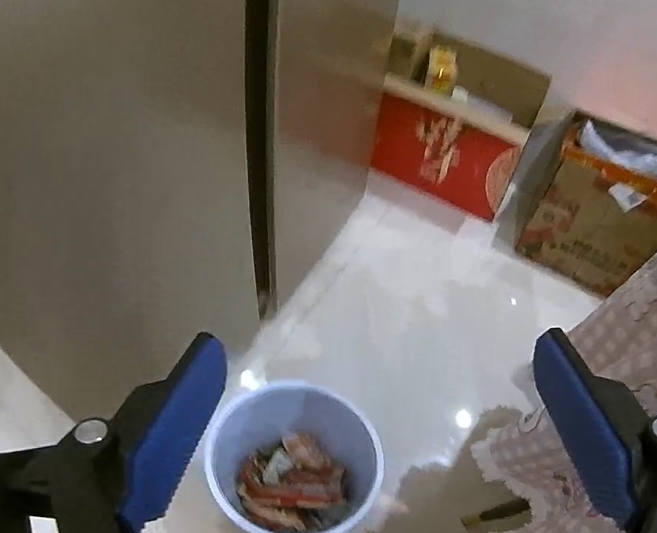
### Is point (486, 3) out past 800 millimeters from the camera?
Yes

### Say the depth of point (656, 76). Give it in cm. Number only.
91.9

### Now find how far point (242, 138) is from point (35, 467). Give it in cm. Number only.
57.2

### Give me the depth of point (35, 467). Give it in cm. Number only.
7.4

